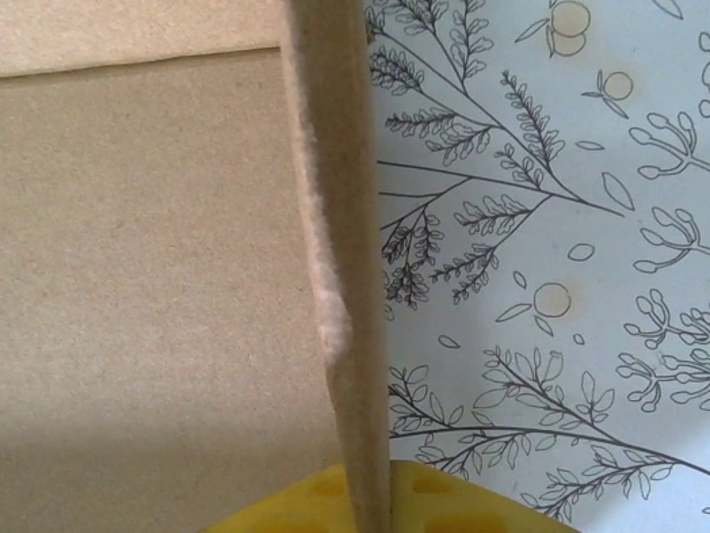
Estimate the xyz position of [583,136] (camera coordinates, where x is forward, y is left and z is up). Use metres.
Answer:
(0.130, -0.057, 0.032)

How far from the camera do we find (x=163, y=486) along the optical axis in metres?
0.118

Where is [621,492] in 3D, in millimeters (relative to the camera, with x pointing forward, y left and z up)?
(128, -67, -57)

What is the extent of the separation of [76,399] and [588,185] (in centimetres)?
13.2

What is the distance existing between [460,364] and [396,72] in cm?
7.6

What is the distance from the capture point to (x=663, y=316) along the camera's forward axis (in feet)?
0.417

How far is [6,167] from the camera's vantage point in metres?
0.124

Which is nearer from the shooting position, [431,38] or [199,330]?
[199,330]

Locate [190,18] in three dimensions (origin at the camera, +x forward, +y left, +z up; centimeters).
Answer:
(10.9, 3.3, 5.0)

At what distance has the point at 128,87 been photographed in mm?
118

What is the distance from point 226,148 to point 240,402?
2.12 inches

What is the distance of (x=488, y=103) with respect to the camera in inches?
5.26

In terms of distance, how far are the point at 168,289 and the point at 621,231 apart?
10.8cm

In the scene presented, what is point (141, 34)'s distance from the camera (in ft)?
0.371

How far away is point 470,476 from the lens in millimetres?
133

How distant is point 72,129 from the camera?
121mm

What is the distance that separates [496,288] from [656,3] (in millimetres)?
79

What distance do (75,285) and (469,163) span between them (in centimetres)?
9.8

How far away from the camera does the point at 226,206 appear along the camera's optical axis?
11.2cm
